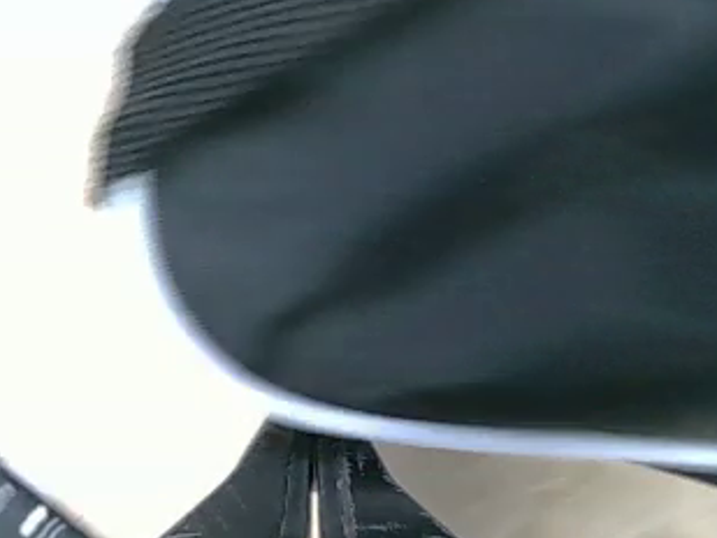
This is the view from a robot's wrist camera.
> Measure how far the spot at (x=268, y=233) and the spot at (x=112, y=434) are from each other. In m, please. Answer in a sentence.
Measured point to point, the spot at (x=268, y=233) and the spot at (x=112, y=434) are 0.071 m apart.
> Report the depth value at the spot at (x=54, y=497). In m, please. Answer in a sentence.
The range from the camera to the spot at (x=54, y=497) is 0.186 m.
> Is it the spot at (x=268, y=233) or the spot at (x=107, y=490) that's closer to the camera? Answer in a sentence.
Of the spot at (x=268, y=233) and the spot at (x=107, y=490), nearest the camera position is the spot at (x=268, y=233).
> Distance, the spot at (x=446, y=191) to the spot at (x=384, y=68) (m)? Answer in a sentence.
The straight-line distance between the spot at (x=446, y=191) and the spot at (x=384, y=68) is 0.019 m.
> Please determine whether the spot at (x=112, y=434) is closer to the camera than the spot at (x=509, y=98). Answer yes or no.
No.
